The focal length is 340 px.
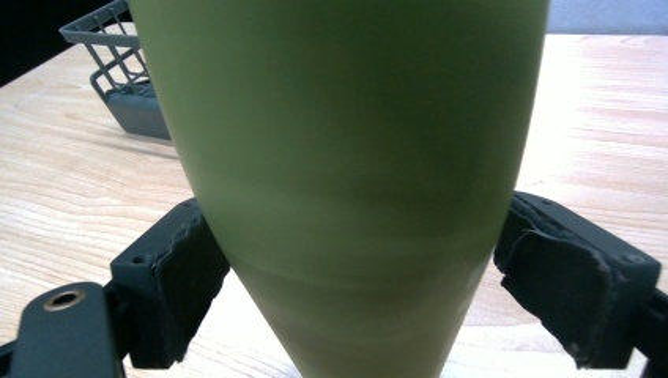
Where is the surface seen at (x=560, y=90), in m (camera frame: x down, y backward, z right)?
(-0.091, -0.315, 0.210)

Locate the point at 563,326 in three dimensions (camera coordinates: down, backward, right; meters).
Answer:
(0.029, -0.072, 0.049)

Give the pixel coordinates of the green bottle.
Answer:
[347,142]

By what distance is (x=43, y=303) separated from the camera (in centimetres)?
6.0

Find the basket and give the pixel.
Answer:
[118, 71]

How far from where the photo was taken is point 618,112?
28.5 cm

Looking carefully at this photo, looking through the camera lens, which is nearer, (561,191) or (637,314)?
(637,314)

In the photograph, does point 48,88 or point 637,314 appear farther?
point 48,88

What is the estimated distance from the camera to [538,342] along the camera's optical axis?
17.6 cm

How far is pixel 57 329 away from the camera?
54 mm

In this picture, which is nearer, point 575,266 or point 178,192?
point 575,266

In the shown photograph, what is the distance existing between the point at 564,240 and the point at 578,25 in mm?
445

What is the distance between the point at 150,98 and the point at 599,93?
0.405 m

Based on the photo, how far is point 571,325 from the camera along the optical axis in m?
0.070

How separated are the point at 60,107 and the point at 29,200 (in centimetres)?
16.4

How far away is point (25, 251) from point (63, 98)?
25.0 centimetres

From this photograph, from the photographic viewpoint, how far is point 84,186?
30.4 centimetres

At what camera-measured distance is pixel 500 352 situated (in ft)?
0.573

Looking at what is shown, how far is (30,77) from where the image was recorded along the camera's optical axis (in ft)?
1.583
